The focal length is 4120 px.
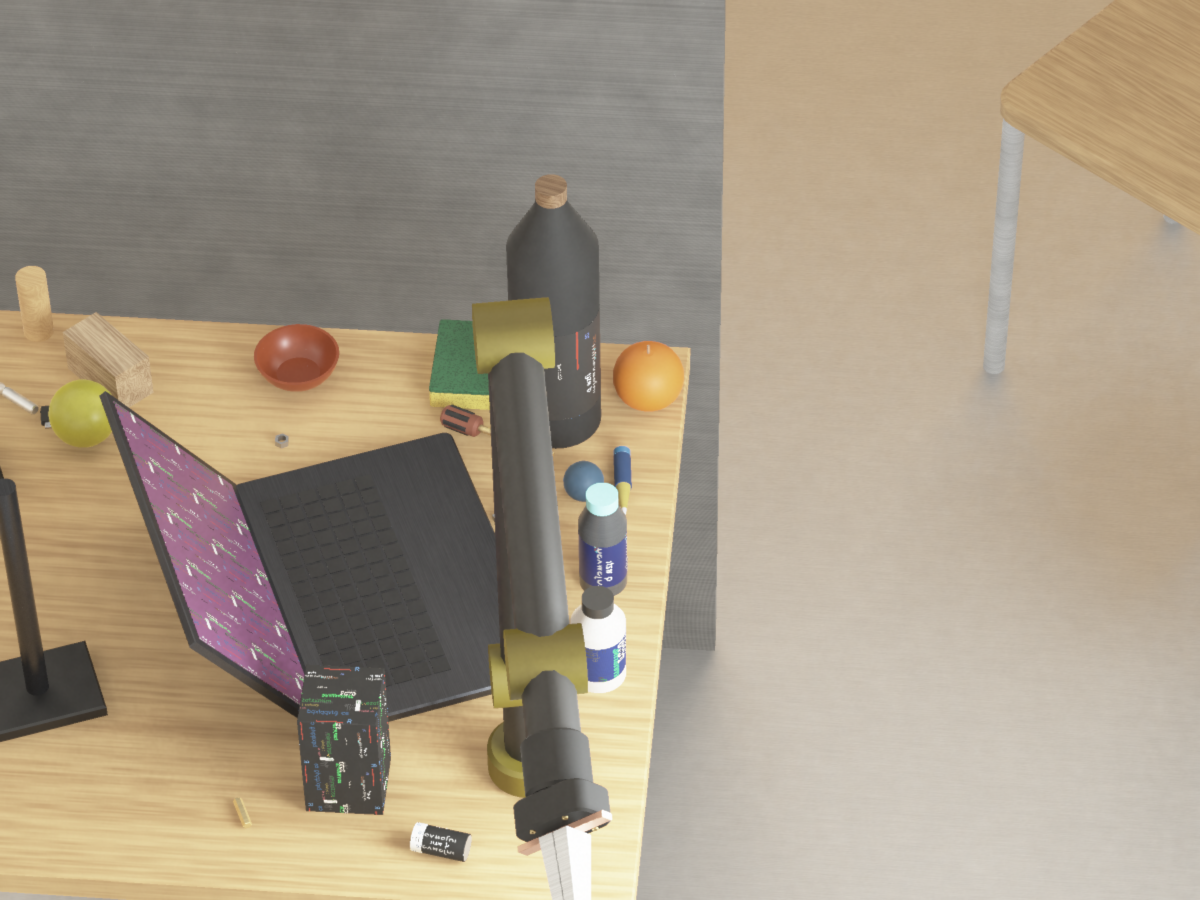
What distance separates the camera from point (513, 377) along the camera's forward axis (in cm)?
334.8

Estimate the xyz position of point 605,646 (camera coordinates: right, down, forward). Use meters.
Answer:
(0.005, 0.180, 3.781)

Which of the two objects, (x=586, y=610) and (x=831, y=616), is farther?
(x=831, y=616)

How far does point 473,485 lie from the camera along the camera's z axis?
157.34 inches

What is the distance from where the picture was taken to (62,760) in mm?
3779

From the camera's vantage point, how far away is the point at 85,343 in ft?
13.381

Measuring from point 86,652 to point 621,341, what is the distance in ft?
3.200

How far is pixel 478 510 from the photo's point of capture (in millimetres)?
3972

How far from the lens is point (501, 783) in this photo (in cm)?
373.7

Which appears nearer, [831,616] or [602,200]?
[602,200]

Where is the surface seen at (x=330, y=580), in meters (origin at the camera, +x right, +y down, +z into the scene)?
(-0.256, 0.124, 3.912)

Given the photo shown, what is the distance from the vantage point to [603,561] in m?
3.871

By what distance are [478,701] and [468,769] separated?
8.1cm

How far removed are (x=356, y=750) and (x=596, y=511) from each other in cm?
34.3

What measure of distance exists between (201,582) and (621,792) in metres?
0.427

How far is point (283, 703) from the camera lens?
3736 mm

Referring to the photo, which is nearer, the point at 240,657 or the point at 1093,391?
the point at 240,657
